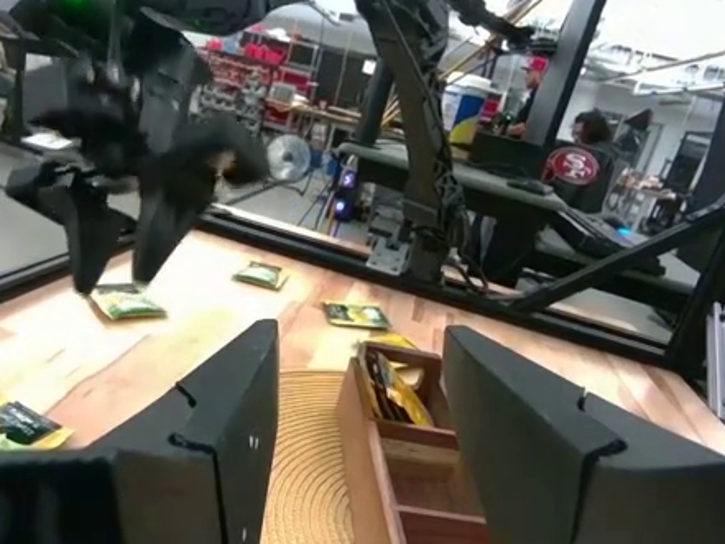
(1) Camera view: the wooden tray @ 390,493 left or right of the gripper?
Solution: Right.
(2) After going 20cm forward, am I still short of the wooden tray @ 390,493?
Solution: No.
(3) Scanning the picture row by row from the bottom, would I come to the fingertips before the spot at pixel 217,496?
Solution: No.
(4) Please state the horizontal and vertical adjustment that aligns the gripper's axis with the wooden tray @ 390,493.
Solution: 2.8cm to the right; 16.8cm down.
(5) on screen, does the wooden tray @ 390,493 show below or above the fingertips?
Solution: Below.
